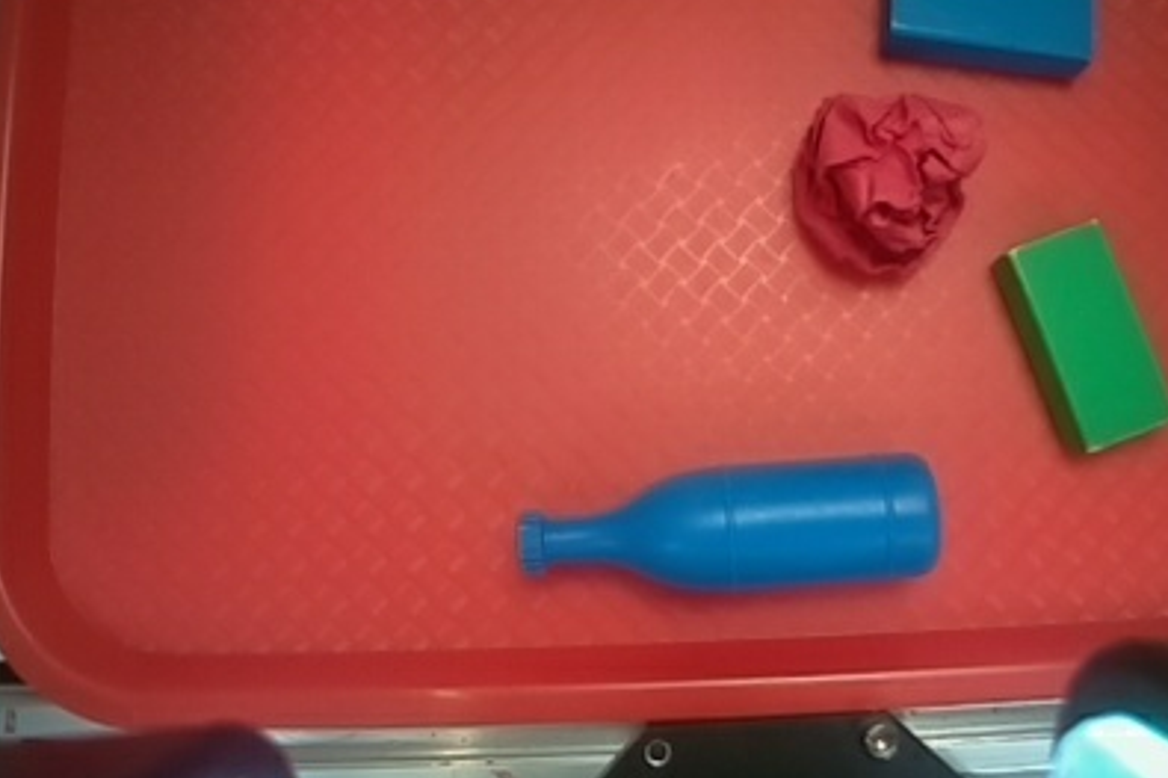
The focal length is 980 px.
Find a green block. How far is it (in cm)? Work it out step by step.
Location: (1065, 294)
Edges: (1043, 240), (1126, 440)
Span in the image = √((1126 - 1043)² + (440 - 240)²) = 217 px
Real span ≈ 6.1 cm
Distance = focal length × real span / span in the image = 980 × 6.1 / 217 = 27.5 cm
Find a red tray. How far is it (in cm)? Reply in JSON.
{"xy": [424, 48], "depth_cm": 29.5}
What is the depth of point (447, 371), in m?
0.285
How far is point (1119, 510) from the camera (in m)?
0.282
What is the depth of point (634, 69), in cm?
29.5
